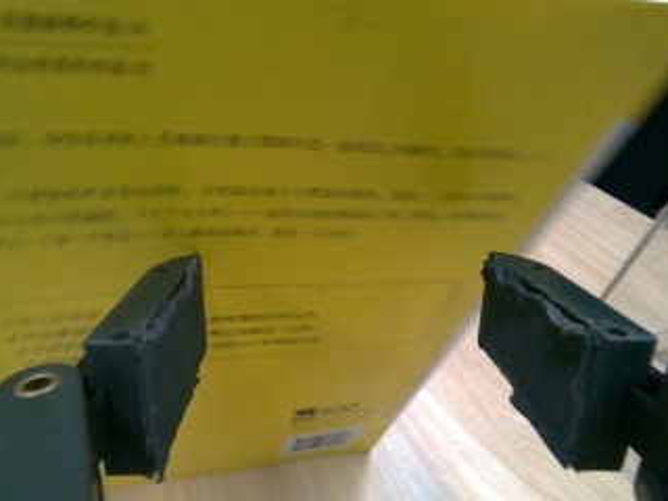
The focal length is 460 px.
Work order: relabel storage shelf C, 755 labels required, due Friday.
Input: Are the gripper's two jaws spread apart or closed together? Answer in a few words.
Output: Spread apart
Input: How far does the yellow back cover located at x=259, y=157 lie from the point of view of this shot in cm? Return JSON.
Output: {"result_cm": 9.9}
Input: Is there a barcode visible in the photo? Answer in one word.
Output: Yes
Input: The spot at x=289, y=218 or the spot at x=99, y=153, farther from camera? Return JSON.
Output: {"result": "spot at x=289, y=218"}
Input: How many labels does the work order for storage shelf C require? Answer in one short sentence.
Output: The work order requires 755 labels.
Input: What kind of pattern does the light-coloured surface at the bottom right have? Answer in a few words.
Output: Wood grain
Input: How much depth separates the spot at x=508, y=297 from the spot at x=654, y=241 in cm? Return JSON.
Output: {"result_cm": 13.7}
